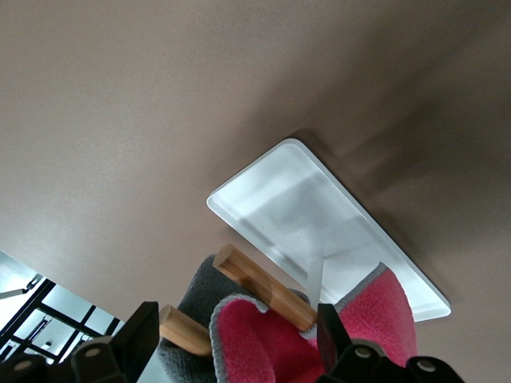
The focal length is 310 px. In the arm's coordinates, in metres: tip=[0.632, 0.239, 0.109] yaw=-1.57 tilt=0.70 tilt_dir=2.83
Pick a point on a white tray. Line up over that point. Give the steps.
White tray: at (284, 203)
Spot straight below the gripper: (238, 311)
Error right in the picture ≈ 0.006 m
Error up in the picture ≈ -0.021 m (measured in the arm's xy plane; from this camera angle, the point appears above the landing spot)
Picture right, in the arm's axes = (cos(yaw), sin(yaw)) = (cos(-1.57), sin(-1.57)) = (0.001, -1.000)
Picture up, in the arm's axes = (-sin(yaw), cos(yaw)) = (1.000, 0.001)
Move = error right · picture right + error up · picture up = 0.006 · (0.001, -1.000) + (-0.021) · (1.000, 0.001) = (-0.021, -0.006) m
Goal = tip + move = (0.632, 0.239) + (-0.021, -0.006) = (0.611, 0.233) m
Length of the move = √((-0.021)² + (-0.006)²) = 0.022 m
Lined up before the move (within 0.02 m)? 0.022 ≥ 0.02, so no
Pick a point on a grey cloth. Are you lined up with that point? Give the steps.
Grey cloth: at (210, 286)
Spot straight below the gripper: (238, 311)
Error right in the picture ≈ -0.029 m
Error up in the picture ≈ -0.028 m (measured in the arm's xy plane; from this camera angle, the point appears above the landing spot)
Picture right, in the arm's axes = (cos(yaw), sin(yaw)) = (cos(-1.57), sin(-1.57)) = (0.001, -1.000)
Picture up, in the arm's axes = (-sin(yaw), cos(yaw)) = (1.000, 0.001)
Move = error right · picture right + error up · picture up = -0.029 · (0.001, -1.000) + (-0.028) · (1.000, 0.001) = (-0.028, 0.029) m
Goal = tip + move = (0.632, 0.239) + (-0.028, 0.029) = (0.604, 0.268) m
Length of the move = √((-0.028)² + 0.029²) = 0.040 m
Lined up (within 0.02 m)? 0.040 ≥ 0.02, so no
